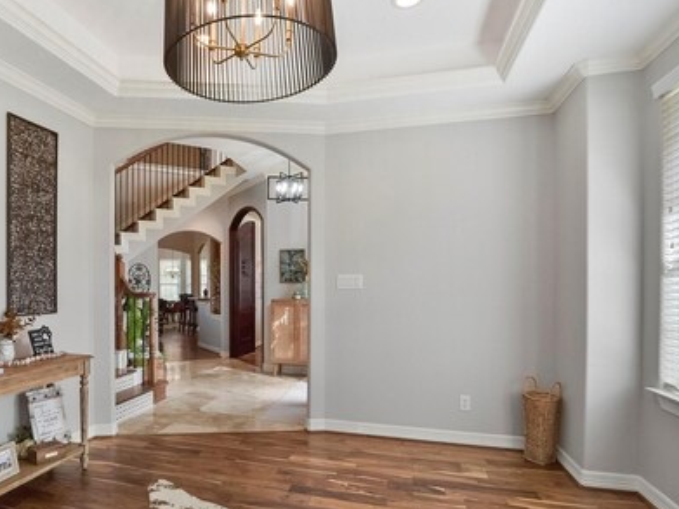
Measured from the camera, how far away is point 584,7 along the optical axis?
9.19ft

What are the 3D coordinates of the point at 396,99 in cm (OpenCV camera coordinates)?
(40, -117, 392)

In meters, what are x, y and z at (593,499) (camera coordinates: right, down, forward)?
(1.50, 1.49, 3.18)

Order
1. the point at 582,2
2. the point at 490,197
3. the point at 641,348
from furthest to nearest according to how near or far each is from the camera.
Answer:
the point at 490,197
the point at 641,348
the point at 582,2

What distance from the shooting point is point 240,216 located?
8340mm

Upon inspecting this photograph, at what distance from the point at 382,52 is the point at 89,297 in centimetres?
302

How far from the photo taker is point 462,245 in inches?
164

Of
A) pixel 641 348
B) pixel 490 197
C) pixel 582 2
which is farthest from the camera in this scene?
pixel 490 197

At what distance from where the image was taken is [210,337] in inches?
362

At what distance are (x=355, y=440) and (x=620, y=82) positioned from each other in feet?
10.2

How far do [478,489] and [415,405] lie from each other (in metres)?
1.01

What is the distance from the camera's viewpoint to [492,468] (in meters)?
3.60

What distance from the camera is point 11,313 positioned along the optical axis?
270 centimetres

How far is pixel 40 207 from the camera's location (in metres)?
3.24

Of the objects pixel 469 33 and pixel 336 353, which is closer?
pixel 469 33

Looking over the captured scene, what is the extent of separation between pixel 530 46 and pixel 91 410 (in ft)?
13.5

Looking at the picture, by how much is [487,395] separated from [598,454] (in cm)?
86

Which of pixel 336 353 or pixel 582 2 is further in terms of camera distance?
pixel 336 353

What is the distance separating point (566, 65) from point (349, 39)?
4.58 feet

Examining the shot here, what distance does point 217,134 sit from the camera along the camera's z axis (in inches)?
162

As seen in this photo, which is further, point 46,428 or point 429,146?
point 429,146

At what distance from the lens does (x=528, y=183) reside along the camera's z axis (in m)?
4.13

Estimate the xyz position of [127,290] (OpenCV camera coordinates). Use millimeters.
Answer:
(-2382, 411, 5096)
